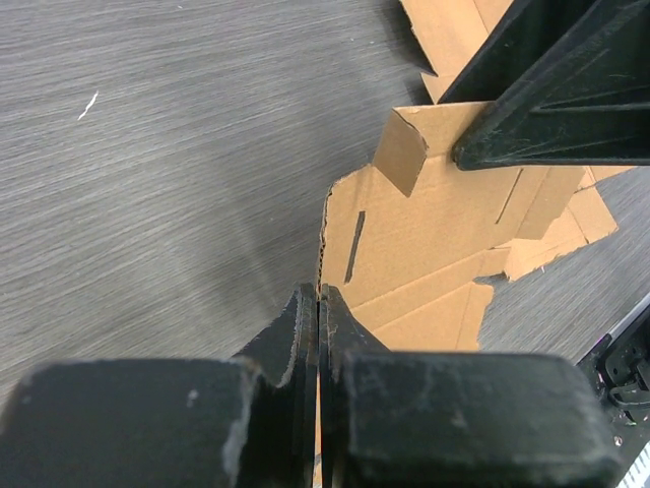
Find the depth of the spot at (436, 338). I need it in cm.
That's 28.0 cm.
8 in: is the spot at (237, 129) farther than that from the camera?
Yes
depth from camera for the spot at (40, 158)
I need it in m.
Estimated at 0.250 m.
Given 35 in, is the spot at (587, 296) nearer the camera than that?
Yes
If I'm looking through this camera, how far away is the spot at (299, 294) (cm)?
The camera is 13.4 cm from the spot at (299, 294).
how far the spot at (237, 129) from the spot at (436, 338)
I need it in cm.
About 21.4 cm, straight-line.
